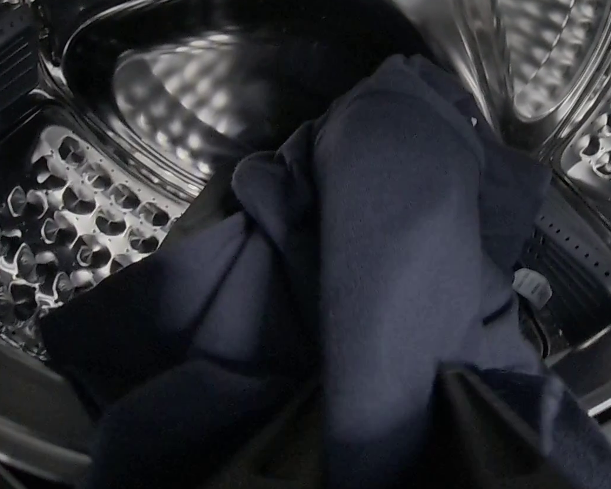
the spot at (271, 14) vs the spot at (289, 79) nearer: The spot at (271, 14).
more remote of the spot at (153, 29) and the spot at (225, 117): The spot at (225, 117).
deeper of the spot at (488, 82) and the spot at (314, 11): The spot at (488, 82).
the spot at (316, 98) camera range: 0.207 m.
